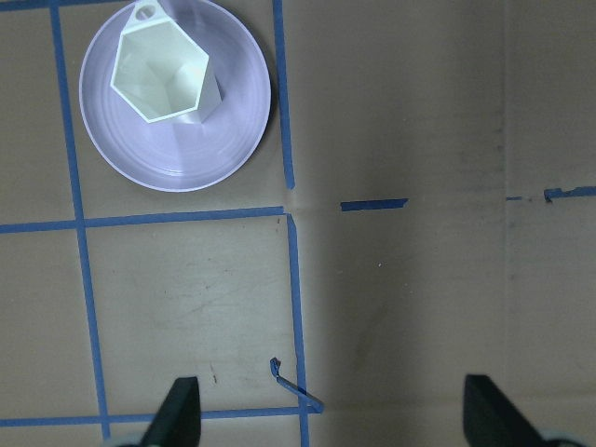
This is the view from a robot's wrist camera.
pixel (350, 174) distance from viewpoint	0.47m
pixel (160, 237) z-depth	0.49m
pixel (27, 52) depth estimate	0.47m
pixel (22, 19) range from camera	0.46m
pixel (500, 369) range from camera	0.50m
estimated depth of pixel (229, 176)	0.48m
